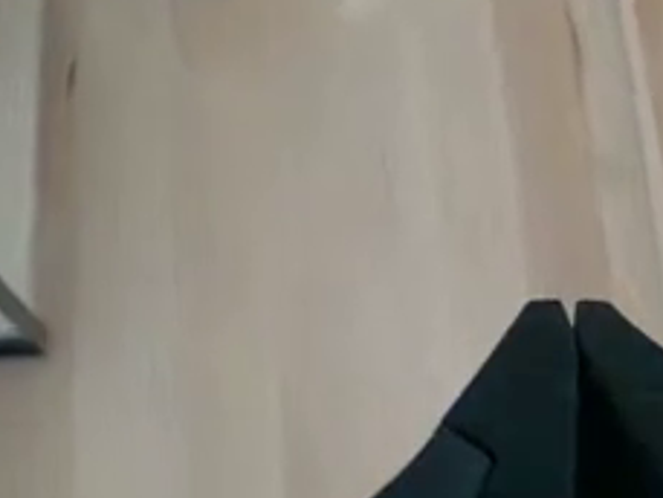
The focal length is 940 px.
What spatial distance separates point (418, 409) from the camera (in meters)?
0.487

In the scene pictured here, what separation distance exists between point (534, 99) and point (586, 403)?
48.1cm

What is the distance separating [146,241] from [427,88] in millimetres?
178

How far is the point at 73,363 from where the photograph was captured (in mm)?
475

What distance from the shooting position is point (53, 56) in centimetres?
51.4

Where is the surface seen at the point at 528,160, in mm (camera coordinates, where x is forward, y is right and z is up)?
(533, 115, 51)

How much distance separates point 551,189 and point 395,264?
0.341 ft

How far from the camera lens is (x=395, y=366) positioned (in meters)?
0.492

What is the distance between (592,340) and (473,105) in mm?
458

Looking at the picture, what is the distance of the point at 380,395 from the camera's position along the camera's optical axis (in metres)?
0.487

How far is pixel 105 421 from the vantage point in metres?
0.469

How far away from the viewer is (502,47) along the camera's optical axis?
0.551 meters

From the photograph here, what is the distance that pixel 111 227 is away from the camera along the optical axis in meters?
0.494

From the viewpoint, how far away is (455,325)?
501 millimetres

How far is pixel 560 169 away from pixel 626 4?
0.417 ft

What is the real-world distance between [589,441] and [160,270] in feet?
1.381

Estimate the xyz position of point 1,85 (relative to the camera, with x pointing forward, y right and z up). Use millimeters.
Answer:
(460, -152, 77)

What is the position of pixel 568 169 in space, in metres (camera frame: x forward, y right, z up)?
(0.535, 0.140, 0.047)
